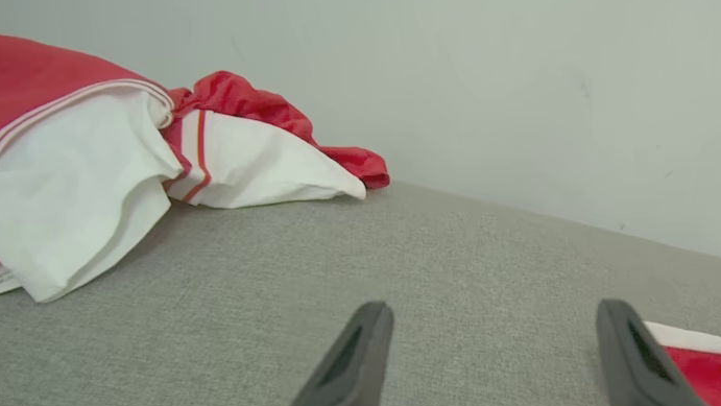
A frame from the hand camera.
the spot at pixel column 286, row 366/the spot at pixel column 292, row 191 closer to camera:
The spot at pixel column 286, row 366
farther-by the spot at pixel column 665, row 74 vs the spot at pixel column 308, row 289:
0.278 m
the spot at pixel column 292, row 191 to the spot at pixel column 308, row 289 dist:
0.099 m
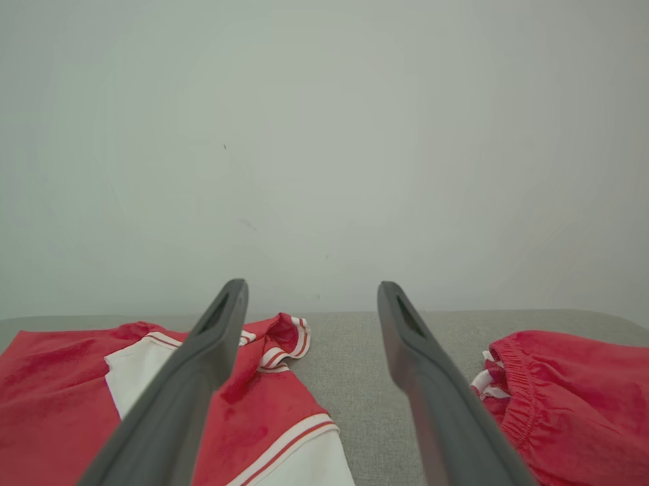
the spot at pixel column 585, row 52/the spot at pixel column 572, row 445 closer to camera:
The spot at pixel column 572, row 445
farther-by the spot at pixel column 329, row 123 vs the spot at pixel column 389, row 442:
0.319 m
the spot at pixel column 389, row 442 to the spot at pixel column 585, row 52 dist:
0.580 m
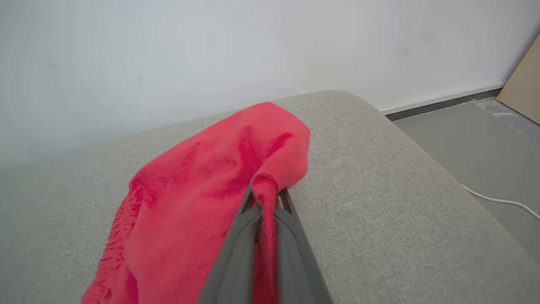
the spot at pixel column 462, row 28/the spot at pixel column 247, row 24 closer to camera:
The spot at pixel column 247, row 24
farther-by the spot at pixel column 88, row 127 vs the spot at pixel column 77, row 26:
0.138 m
the spot at pixel column 247, row 24 to the spot at pixel column 88, row 127 dist:
0.454 m
